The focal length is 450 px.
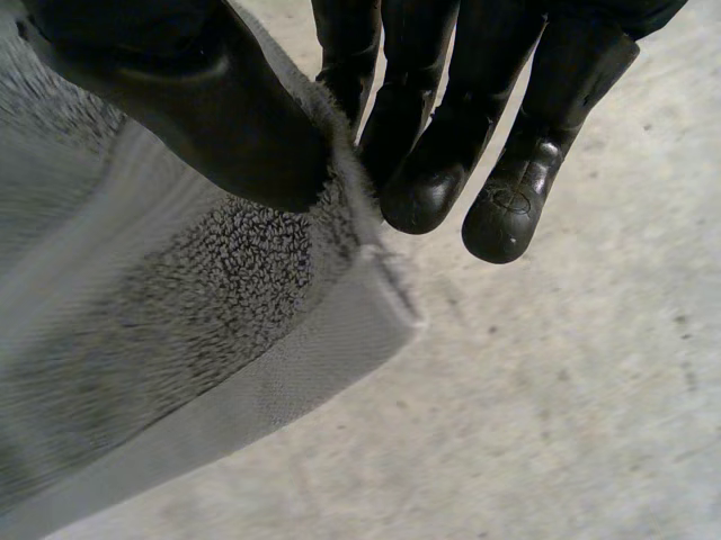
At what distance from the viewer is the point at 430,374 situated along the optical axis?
559 millimetres

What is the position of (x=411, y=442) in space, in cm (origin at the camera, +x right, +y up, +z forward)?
(6.8, -21.6, 54.2)

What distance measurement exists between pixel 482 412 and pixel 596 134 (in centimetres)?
42.8

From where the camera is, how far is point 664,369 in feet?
1.905

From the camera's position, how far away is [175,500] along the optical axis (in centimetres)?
51.1

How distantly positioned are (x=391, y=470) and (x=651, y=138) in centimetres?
59.3

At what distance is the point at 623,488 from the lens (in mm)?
550

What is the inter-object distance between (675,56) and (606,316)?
1.392ft

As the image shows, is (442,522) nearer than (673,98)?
Yes

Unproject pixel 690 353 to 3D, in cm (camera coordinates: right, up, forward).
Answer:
(44.5, -11.7, 58.7)

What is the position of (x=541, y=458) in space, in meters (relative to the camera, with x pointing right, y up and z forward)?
(0.230, -0.240, 0.549)

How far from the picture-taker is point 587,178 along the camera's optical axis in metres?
0.624

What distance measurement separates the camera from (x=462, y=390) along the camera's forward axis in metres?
0.558

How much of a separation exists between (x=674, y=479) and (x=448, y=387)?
1.015 ft

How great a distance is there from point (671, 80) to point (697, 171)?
14.6 cm

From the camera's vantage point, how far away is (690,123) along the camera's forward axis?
25.62 inches

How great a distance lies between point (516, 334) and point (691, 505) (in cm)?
30.0

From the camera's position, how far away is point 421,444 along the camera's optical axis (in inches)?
21.35

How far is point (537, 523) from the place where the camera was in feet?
1.756
